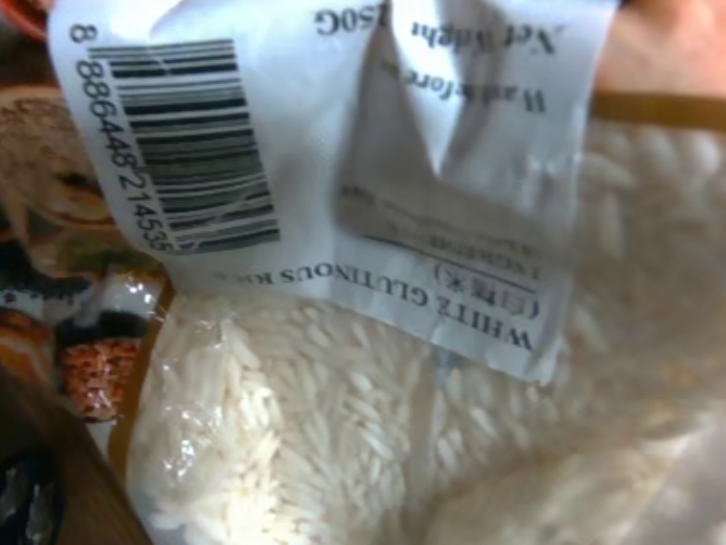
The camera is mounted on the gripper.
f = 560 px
**Camera-to-spot at (259,372) range? Round it.**
0.08 meters

**Report the depth difference of the spot at (11,407) with respect to the spot at (257,299). Round it.**
0.02 meters

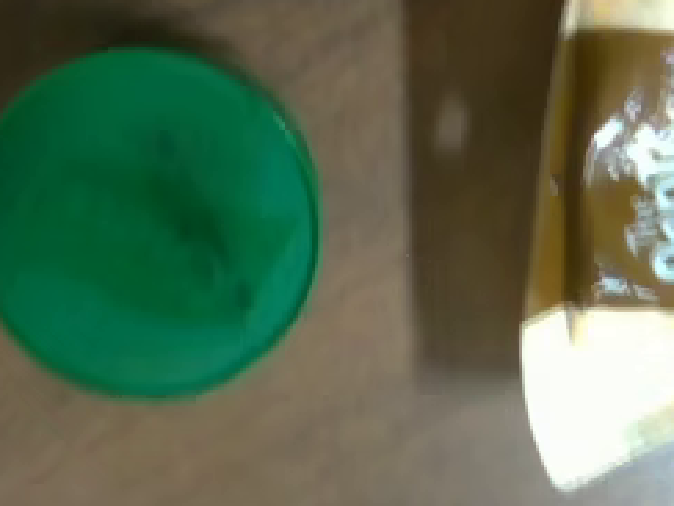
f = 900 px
**Camera-to-spot at (446,319) range? Round it.**
0.26 meters

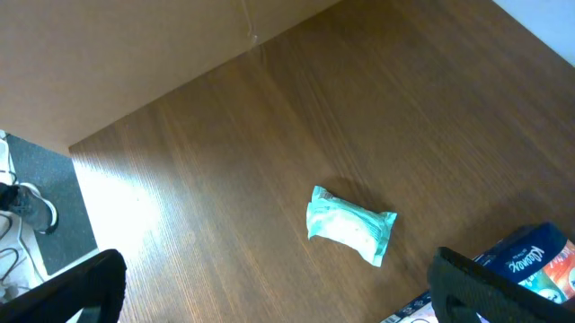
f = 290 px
**Camera-to-spot at (180,284) range? Round it.**
0.42 meters

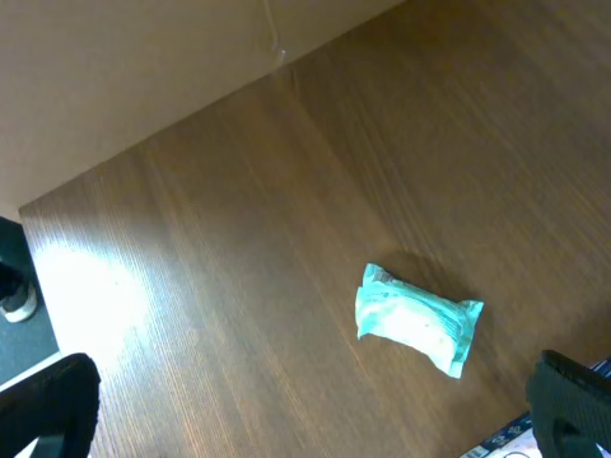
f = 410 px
**Camera-to-spot at (180,430) range? Round it.**
0.42 meters

